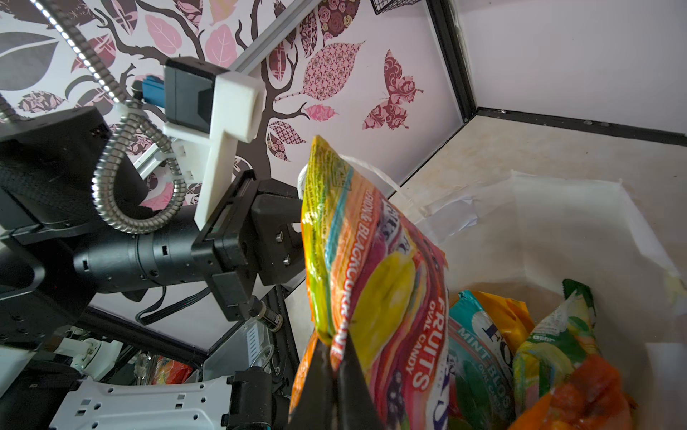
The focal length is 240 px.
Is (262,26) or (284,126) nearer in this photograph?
(262,26)

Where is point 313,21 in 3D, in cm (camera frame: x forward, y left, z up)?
(49.3, 4.4, 35.4)

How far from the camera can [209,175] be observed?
0.476 feet

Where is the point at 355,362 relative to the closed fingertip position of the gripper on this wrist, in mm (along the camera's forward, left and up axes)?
(-24, -5, 8)

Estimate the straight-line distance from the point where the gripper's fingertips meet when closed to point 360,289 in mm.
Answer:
26

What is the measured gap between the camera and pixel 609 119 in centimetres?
44.7

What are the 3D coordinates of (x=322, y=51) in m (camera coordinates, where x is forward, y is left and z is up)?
(0.521, 0.025, 0.314)

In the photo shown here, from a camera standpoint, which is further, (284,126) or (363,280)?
(284,126)

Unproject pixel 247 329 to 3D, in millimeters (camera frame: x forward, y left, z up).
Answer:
(668, 244, -316)

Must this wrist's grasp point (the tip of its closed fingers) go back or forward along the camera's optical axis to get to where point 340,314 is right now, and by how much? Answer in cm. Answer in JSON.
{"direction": "back", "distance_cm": 1.7}

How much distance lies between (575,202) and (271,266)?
0.225 metres

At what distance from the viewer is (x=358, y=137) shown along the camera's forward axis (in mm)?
630

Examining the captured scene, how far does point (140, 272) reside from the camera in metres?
0.172

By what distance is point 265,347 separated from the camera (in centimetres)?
57.7

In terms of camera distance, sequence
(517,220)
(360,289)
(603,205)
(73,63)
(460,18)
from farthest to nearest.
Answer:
1. (460,18)
2. (73,63)
3. (517,220)
4. (603,205)
5. (360,289)

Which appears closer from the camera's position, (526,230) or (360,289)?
(360,289)

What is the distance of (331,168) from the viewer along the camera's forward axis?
0.349 feet

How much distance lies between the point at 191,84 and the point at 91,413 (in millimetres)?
404

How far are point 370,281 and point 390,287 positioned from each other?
0.033 feet

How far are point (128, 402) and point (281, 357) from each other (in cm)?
28.6

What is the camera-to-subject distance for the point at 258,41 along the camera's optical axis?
17.89 inches

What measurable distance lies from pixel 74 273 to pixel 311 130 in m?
0.479

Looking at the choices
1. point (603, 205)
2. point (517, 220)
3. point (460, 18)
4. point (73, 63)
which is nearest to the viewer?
point (603, 205)

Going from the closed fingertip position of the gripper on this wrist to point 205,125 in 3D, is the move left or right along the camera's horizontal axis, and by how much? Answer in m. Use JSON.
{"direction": "left", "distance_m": 0.073}

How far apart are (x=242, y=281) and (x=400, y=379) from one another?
0.111 meters

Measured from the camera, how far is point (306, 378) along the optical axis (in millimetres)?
70

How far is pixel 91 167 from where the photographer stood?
0.472ft
